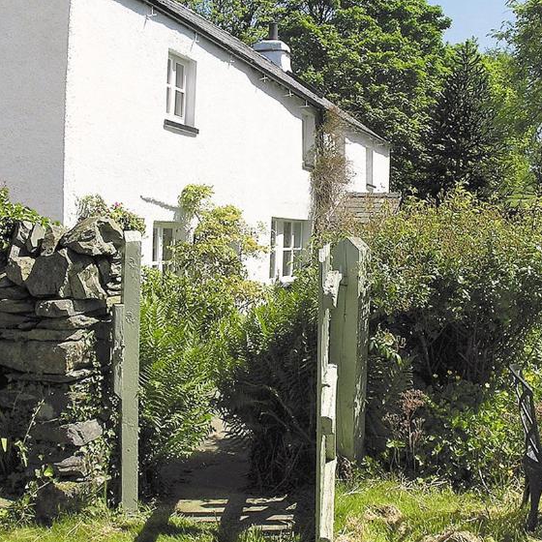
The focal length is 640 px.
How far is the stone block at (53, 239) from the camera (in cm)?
461.7
